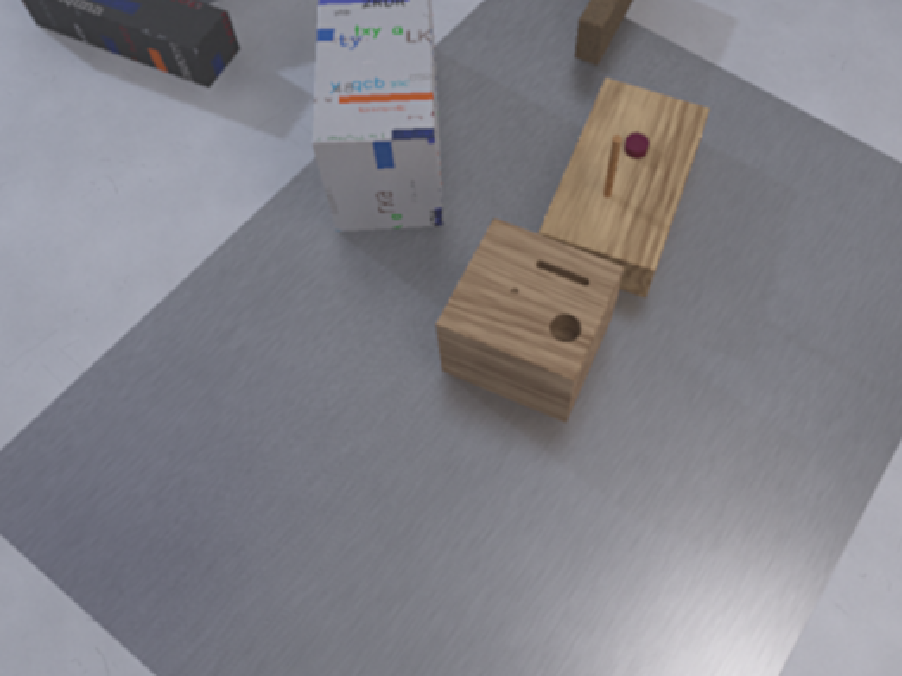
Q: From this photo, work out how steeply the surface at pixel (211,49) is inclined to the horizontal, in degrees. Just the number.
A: 90
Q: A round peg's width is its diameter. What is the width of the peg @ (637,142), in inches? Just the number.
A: 0.6
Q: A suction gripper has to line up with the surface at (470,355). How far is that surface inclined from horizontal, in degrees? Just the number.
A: 90
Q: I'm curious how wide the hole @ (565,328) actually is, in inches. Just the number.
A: 0.6
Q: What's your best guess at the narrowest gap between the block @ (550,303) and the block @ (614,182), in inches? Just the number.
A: 0.6
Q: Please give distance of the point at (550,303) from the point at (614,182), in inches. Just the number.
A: 4.0
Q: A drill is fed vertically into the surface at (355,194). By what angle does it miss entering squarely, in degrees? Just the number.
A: 90
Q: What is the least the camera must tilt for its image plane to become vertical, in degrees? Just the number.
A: 64
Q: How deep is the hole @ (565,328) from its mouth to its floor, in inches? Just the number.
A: 0.7
